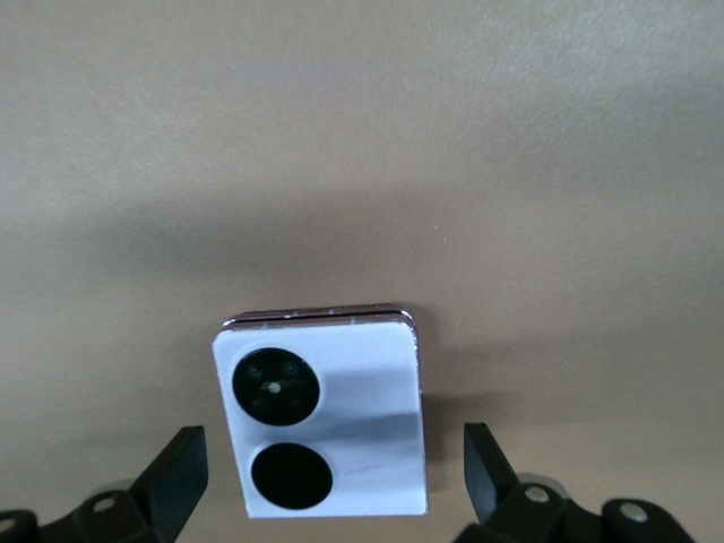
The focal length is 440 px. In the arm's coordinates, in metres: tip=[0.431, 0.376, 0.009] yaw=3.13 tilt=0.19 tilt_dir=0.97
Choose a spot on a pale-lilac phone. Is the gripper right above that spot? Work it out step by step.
Pale-lilac phone: at (322, 424)
Spot straight below the gripper: (335, 432)
Gap right in the picture: about -0.004 m
Gap up in the picture: about 0.007 m
Picture right, in the arm's axes = (cos(yaw), sin(yaw)) = (cos(3.13), sin(3.13)) = (-1.000, 0.012)
Picture up, in the arm's axes = (-sin(yaw), cos(yaw)) = (-0.012, -1.000)
Move = gap right * picture right + gap up * picture up = -0.004 * (-1.000, 0.012) + 0.007 * (-0.012, -1.000) = (0.004, -0.007) m
Goal = tip + move = (0.431, 0.376) + (0.004, -0.007) = (0.435, 0.369) m
Distance to move = sqrt(0.004^2 + (-0.007)^2) = 0.008 m
Lined up (within 0.02 m)? 0.008 < 0.02, so yes
